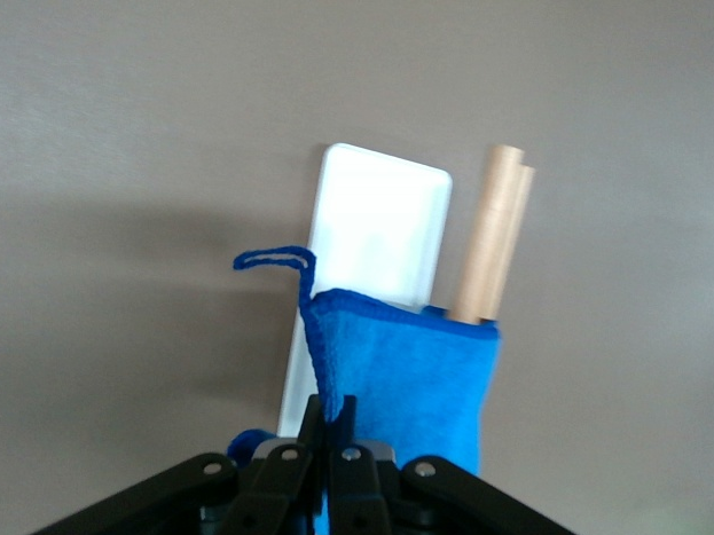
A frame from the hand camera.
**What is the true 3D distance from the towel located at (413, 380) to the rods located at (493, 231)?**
95 millimeters

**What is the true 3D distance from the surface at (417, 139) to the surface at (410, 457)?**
256 millimeters

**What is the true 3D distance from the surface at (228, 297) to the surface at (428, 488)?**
221 millimeters

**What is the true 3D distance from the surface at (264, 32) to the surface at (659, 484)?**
754 millimeters

